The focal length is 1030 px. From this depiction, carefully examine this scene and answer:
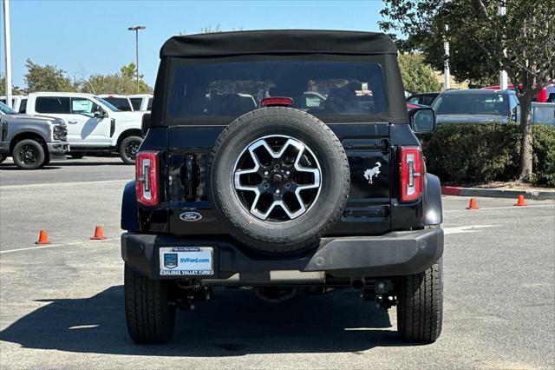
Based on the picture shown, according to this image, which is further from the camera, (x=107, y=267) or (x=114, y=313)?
(x=107, y=267)

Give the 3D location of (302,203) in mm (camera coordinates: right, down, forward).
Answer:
(145, 109, 6016)

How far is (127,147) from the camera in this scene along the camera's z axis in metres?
28.7

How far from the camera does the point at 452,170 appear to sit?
2012 cm

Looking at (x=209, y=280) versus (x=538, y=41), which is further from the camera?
(x=538, y=41)

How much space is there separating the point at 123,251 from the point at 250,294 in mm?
2737

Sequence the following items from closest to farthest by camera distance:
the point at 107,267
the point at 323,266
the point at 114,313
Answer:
the point at 323,266 < the point at 114,313 < the point at 107,267

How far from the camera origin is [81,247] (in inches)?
488

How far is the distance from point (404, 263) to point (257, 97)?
147 centimetres

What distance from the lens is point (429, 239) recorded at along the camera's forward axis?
20.9ft

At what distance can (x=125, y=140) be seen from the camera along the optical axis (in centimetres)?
2864

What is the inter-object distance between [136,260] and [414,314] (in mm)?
1854

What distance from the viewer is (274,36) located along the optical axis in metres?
6.77

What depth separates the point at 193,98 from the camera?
6723 millimetres

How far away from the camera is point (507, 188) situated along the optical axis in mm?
19016

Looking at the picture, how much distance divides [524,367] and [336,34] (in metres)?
2.43

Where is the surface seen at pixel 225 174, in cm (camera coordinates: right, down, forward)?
(-30, -6, 602)

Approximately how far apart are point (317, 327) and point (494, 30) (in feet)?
40.1

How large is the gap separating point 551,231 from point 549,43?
6.71 meters

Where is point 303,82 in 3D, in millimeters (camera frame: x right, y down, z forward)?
(174, -670, 6762)

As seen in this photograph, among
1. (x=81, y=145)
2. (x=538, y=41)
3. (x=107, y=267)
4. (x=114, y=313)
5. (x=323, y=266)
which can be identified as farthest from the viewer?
(x=81, y=145)

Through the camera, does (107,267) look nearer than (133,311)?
No

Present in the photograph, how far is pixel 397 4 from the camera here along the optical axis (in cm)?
2064
